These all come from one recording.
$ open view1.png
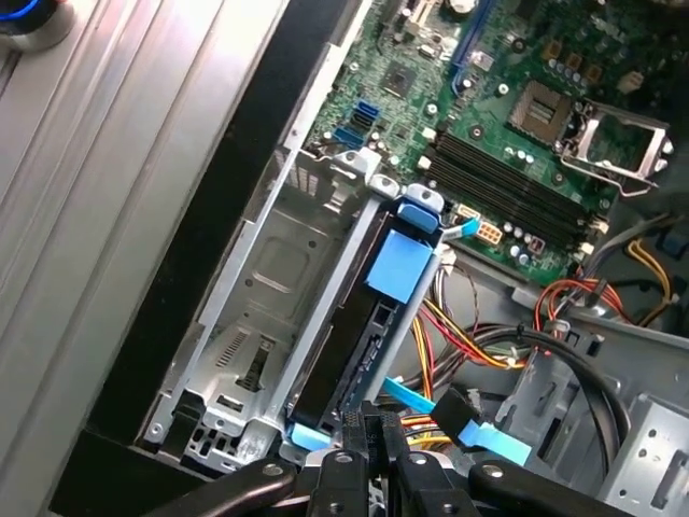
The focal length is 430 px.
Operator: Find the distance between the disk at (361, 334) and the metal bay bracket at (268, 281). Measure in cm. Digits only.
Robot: 16.0
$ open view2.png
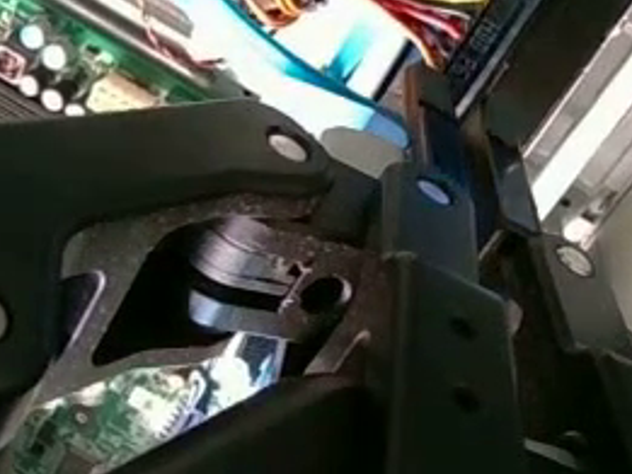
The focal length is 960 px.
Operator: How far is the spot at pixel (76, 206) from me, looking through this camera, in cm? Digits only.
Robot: 9.0
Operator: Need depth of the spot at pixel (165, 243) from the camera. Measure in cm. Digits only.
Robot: 10.8
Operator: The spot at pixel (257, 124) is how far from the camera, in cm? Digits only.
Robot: 11.5
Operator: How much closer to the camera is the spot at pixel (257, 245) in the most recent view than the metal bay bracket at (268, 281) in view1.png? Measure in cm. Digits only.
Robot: 22.0
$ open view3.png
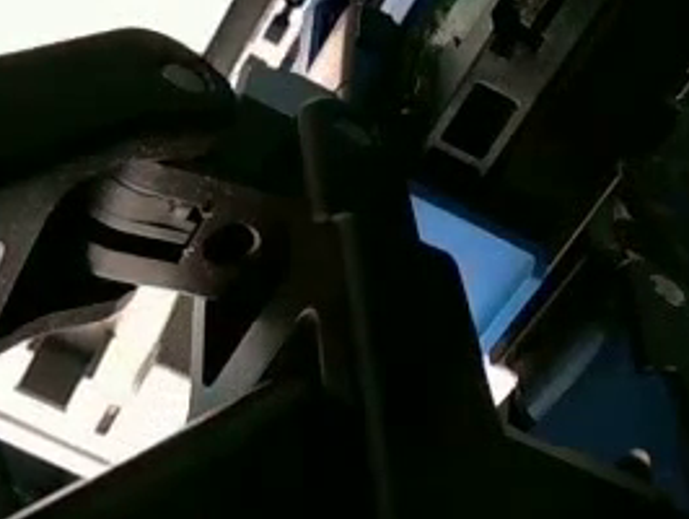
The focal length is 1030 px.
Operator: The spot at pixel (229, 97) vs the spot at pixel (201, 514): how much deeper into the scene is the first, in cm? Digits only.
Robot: 3.9
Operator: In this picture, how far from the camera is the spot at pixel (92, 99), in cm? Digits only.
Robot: 10.0
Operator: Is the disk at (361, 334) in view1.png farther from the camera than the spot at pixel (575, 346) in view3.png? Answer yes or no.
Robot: yes
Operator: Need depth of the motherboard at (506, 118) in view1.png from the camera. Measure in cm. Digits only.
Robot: 32.5
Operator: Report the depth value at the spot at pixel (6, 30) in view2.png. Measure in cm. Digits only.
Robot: 32.8
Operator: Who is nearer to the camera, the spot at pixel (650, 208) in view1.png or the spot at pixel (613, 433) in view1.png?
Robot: spot at pixel (613, 433) in view1.png
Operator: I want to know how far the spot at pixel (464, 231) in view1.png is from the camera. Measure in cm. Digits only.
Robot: 27.7
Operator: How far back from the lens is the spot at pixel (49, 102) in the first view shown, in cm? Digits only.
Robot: 31.3
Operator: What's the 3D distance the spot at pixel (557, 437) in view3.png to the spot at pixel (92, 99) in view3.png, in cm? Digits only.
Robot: 6.5
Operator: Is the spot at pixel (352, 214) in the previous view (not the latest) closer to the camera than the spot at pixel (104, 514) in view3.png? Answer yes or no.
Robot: no
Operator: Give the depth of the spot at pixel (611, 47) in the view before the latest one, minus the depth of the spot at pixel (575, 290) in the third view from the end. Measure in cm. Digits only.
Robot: -16.5
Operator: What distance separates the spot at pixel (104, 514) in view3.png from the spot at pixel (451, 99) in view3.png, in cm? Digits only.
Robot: 7.3
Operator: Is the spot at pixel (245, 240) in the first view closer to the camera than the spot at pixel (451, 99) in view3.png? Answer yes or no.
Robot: no
